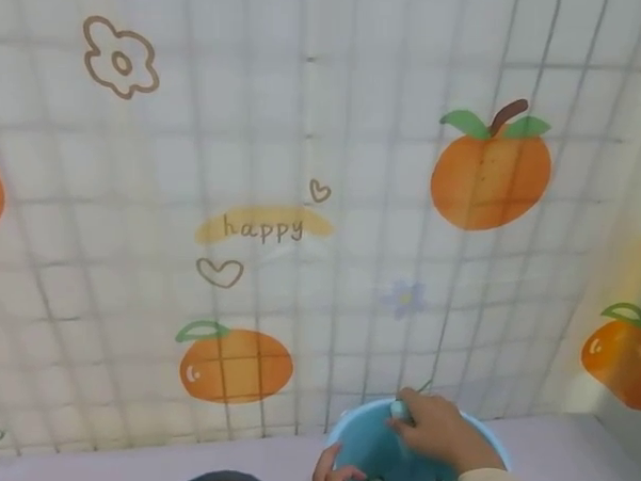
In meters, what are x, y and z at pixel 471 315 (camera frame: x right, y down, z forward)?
(0.215, 0.118, 0.729)

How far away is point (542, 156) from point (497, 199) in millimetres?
73

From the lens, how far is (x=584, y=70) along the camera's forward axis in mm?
571

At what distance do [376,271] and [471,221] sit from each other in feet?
0.45

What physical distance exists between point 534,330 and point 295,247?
39.9cm

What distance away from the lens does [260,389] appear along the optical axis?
781mm

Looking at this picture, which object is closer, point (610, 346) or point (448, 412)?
point (448, 412)

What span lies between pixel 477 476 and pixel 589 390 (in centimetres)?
49.8

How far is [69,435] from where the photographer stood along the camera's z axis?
2.629ft

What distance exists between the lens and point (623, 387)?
768mm

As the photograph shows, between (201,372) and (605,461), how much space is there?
64.6 cm

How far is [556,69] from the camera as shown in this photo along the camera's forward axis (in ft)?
1.87

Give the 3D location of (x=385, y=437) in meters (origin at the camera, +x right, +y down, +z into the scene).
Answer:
(0.085, 0.288, 0.669)

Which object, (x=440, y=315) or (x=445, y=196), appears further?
(x=440, y=315)

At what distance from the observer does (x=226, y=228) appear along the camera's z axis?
63.2 cm

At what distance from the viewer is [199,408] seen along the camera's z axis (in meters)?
0.79

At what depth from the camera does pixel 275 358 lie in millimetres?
749

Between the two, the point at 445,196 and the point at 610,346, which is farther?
the point at 610,346

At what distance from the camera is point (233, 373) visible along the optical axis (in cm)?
75.8

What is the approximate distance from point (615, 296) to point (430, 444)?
0.41m

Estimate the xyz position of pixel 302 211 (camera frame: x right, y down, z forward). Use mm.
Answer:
(-20, -37, 627)
